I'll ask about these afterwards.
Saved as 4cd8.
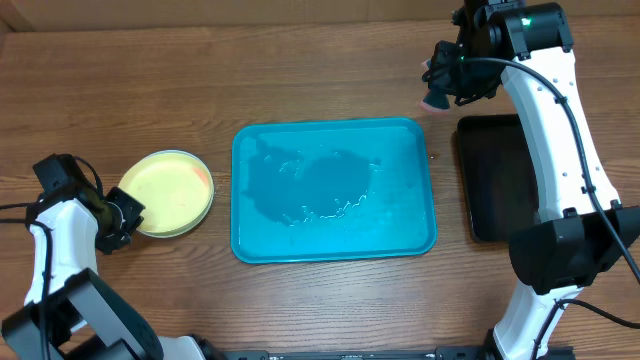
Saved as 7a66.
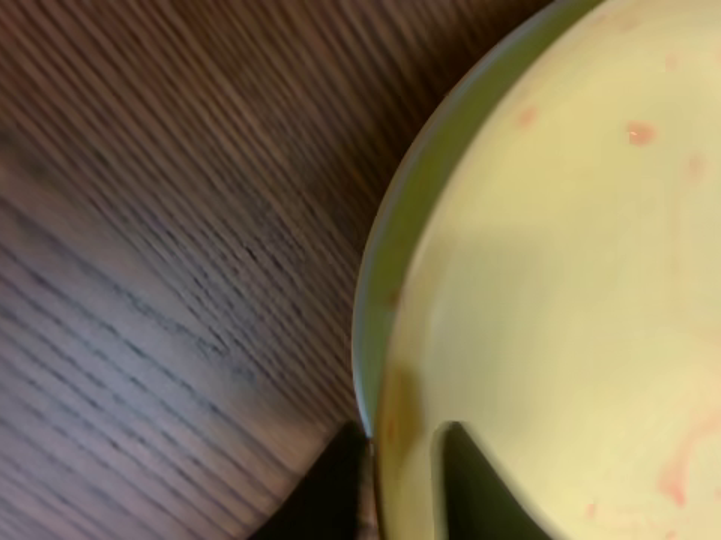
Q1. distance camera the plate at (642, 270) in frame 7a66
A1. around 132 millimeters

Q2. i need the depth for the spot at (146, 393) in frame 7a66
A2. around 145 millimeters

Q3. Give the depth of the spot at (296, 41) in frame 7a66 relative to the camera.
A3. around 121 millimeters

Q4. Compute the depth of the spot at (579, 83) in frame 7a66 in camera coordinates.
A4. around 114 millimeters

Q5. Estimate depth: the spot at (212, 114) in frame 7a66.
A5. around 125 millimeters

